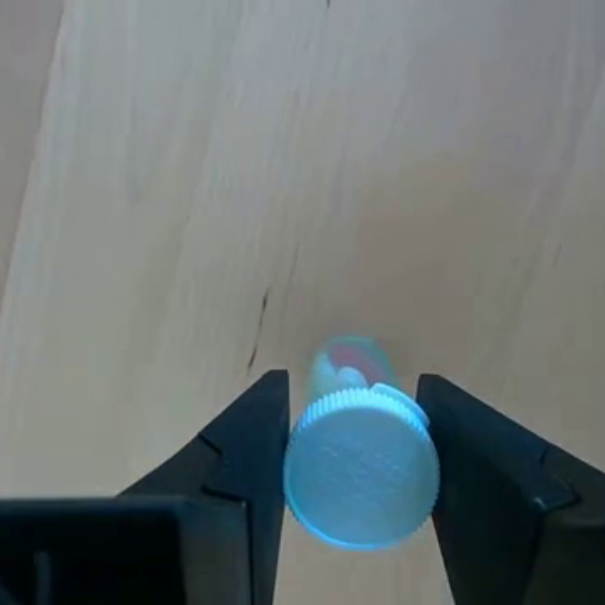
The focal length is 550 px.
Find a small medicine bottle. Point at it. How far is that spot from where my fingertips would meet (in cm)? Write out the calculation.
Where the fingertips would meet: at (361, 402), depth ≈ 11.0 cm
Small medicine bottle: at (355, 462), depth ≈ 8.8 cm
Forward = object depth - fingertip depth = 8.8 - 11.0 = -2.2 cm
Right of the fingertips ≈ -0.3 cm
Down from the fingertips ≈ 0.6 cm
Straight-line distance = √(forward² + right² + down²) = √((-2.2)² + (-0.3)² + 0.6²) = 2.3 cm
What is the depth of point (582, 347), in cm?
14.5
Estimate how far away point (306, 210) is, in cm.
14.7
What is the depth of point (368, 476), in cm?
8.8
